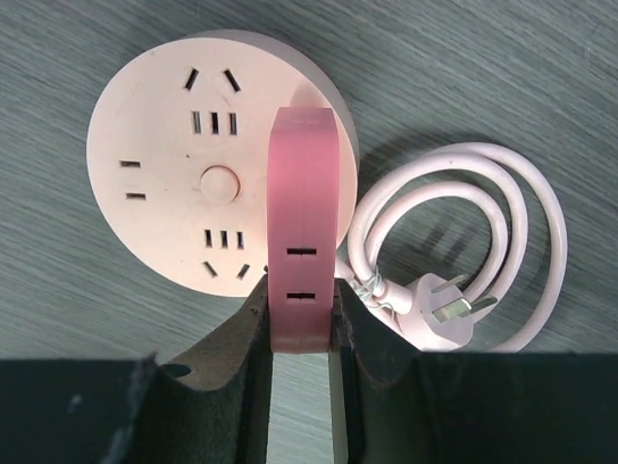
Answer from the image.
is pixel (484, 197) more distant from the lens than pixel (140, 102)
Yes.
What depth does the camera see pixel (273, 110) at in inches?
5.9 in or so.
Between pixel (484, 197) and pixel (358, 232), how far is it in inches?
Roughly 2.6 in in a straight line.
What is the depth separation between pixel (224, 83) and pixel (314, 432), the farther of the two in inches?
I'd say 5.4 in.
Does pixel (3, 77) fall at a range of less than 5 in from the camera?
No.
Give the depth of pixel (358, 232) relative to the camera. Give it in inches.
7.7 in from the camera.
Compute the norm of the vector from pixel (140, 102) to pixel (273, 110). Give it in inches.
Roughly 1.8 in.
